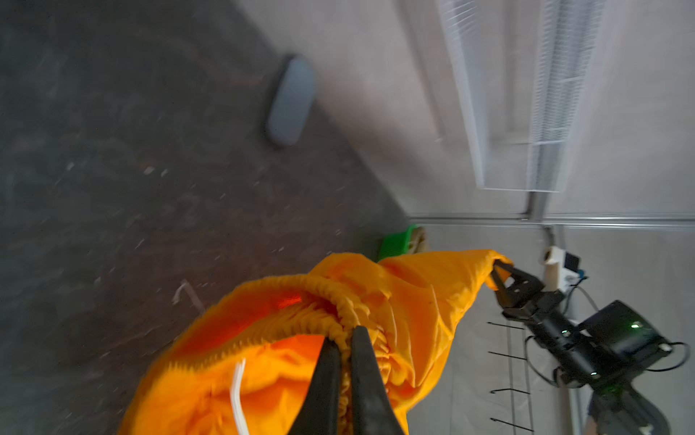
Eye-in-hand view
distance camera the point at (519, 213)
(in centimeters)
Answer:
82 cm
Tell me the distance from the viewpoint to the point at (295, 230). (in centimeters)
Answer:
46 cm
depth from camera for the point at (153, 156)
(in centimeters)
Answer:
28 cm
